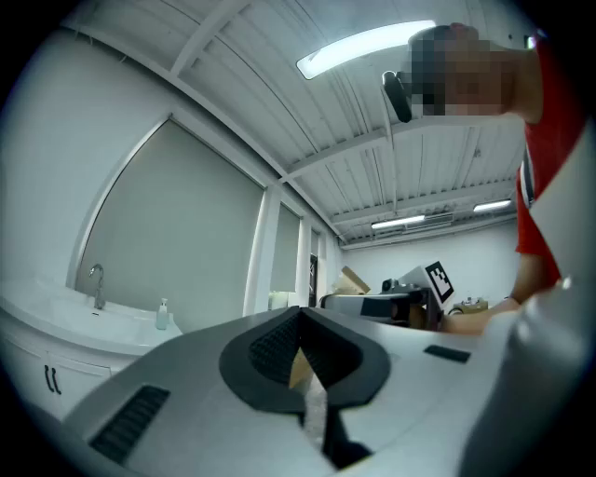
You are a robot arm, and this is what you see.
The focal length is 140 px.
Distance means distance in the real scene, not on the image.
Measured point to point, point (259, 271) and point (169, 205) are 110 centimeters apart.
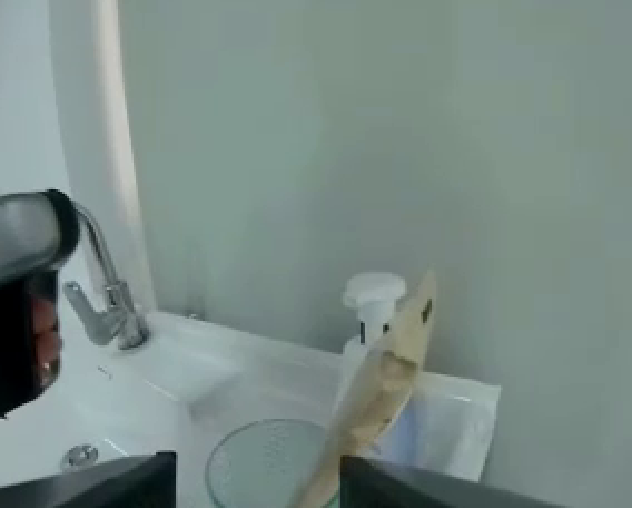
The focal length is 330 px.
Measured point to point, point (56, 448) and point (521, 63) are 84 centimeters apart.
